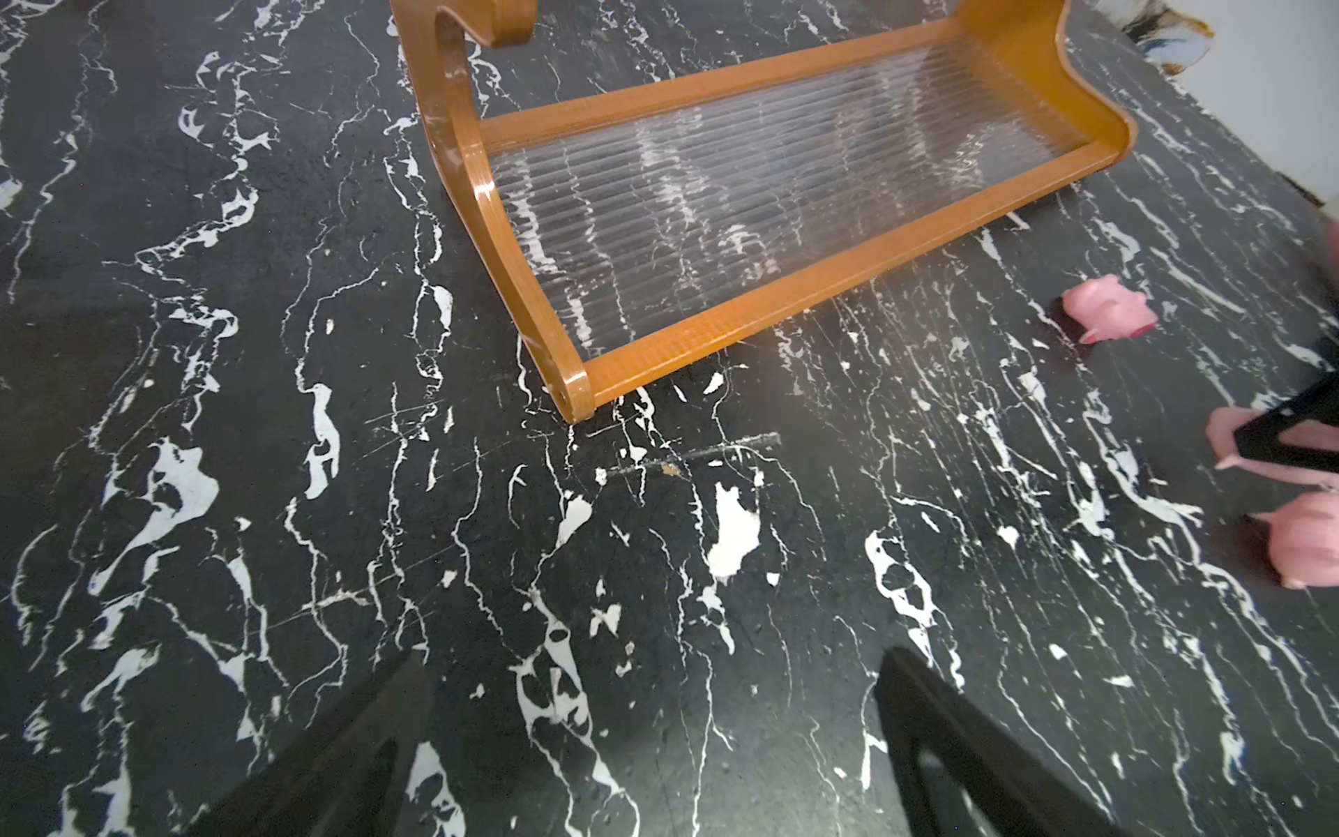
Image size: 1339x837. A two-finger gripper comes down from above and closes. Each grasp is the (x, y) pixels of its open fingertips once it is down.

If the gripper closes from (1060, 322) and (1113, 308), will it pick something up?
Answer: Yes

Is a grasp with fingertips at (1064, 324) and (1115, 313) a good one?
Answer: Yes

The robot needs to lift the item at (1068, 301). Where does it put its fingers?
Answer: [[1052, 271], [1134, 370]]

